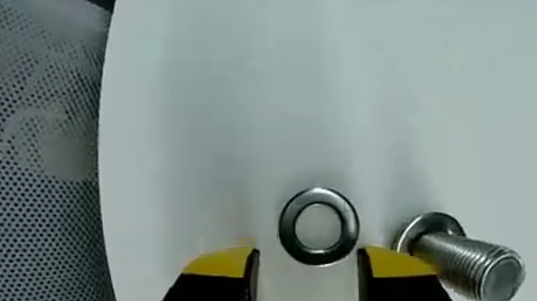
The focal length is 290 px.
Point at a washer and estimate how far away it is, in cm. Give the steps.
Location: (330, 199)
Endpoints: (278, 227), (358, 227)
Apparent size = 358 − 278 = 80 px
Physical size ≈ 3.6 cm
Depth = focal length × physical size ÷ apparent size = 290 × 3.6 ÷ 80 = 13.1 cm
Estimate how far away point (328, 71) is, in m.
0.14
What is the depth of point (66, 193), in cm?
13.4
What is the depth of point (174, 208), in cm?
13.0
